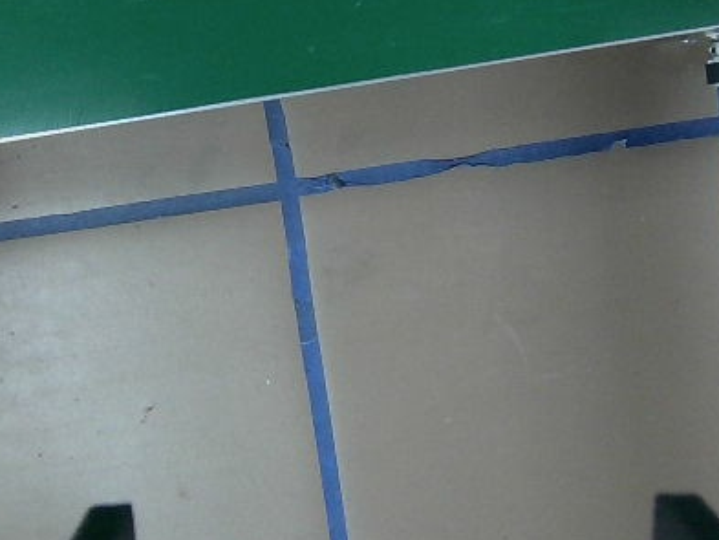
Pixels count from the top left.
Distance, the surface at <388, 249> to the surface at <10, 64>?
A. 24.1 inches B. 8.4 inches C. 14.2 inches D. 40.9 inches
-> B
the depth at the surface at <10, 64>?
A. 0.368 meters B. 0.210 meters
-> A
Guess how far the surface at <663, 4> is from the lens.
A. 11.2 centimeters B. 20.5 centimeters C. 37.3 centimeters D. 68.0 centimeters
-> C
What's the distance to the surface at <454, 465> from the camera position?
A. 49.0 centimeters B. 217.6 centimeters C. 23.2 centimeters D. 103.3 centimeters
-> A
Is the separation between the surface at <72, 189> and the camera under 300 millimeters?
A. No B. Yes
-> A
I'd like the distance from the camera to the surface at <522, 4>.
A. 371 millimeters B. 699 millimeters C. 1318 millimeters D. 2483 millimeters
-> A
